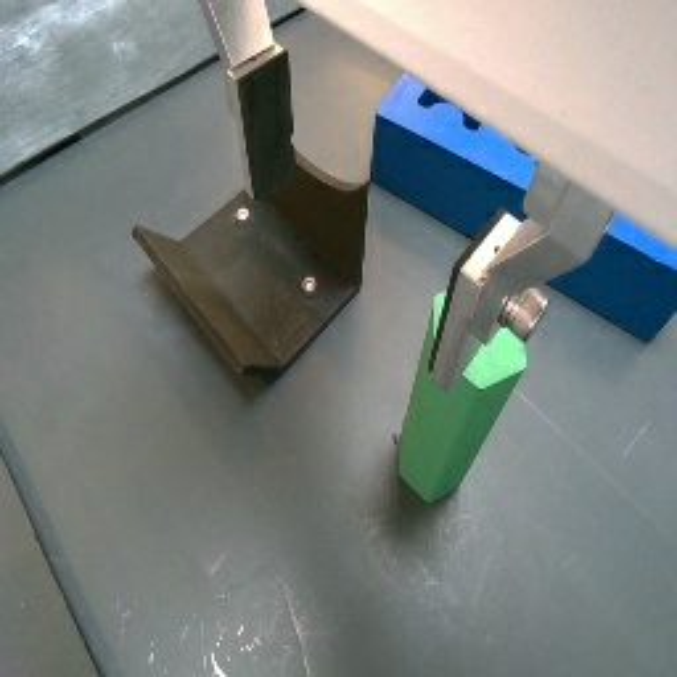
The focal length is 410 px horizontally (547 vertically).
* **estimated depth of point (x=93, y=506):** 9.2 in
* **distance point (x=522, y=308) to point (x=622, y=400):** 8.0 in
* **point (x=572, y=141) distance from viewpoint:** 2.6 in
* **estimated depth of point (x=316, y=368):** 10.8 in
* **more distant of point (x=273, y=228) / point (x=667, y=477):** point (x=273, y=228)
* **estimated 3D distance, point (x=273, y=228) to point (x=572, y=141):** 10.7 in
